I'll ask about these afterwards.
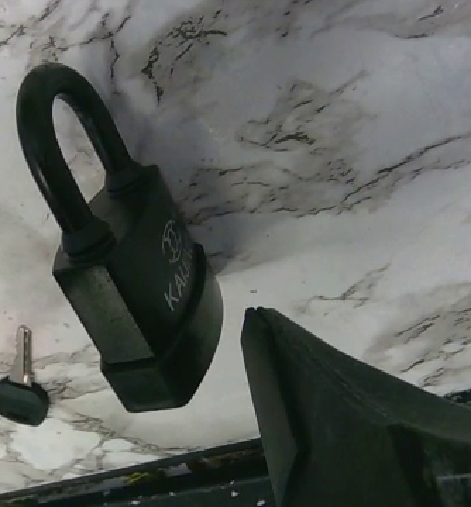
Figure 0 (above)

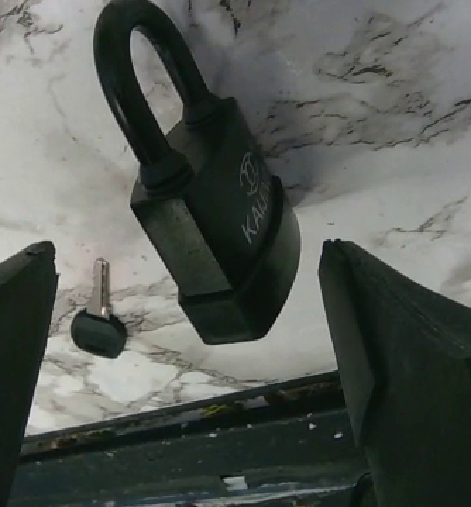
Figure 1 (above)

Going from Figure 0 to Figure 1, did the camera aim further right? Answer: no
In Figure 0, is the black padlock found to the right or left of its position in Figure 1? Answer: left
